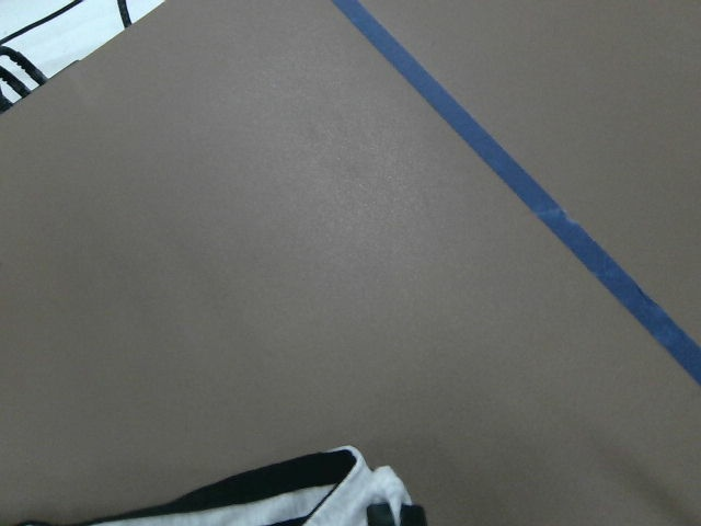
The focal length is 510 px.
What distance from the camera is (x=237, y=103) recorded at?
255mm

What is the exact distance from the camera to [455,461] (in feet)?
0.62

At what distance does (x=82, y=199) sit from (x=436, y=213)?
0.569ft

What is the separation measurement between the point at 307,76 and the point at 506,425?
0.18 meters

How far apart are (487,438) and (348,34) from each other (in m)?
0.20

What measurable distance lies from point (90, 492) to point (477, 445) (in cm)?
15.6

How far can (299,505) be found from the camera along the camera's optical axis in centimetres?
18.7

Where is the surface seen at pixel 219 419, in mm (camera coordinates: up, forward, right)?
(-65, 208, -54)

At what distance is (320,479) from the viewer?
18.8 cm

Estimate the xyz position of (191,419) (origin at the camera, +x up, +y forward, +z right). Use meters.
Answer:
(-0.065, 0.210, -0.067)

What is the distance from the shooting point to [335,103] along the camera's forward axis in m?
0.25

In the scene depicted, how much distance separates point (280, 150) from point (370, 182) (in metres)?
0.05

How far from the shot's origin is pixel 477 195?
22.1 cm

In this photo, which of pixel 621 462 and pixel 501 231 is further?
pixel 501 231

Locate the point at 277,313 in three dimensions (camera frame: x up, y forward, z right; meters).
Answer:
(-0.023, 0.219, -0.032)

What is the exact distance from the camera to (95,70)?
0.902 feet

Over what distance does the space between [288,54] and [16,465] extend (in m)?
0.23

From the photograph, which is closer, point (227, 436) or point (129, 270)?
point (227, 436)

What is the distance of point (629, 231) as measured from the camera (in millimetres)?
207

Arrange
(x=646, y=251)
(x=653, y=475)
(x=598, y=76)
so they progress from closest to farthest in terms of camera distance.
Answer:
(x=653, y=475), (x=646, y=251), (x=598, y=76)

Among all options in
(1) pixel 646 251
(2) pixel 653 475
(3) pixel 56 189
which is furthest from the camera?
(3) pixel 56 189

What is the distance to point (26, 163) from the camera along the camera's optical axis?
0.26 meters

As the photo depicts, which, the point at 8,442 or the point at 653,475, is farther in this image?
the point at 8,442
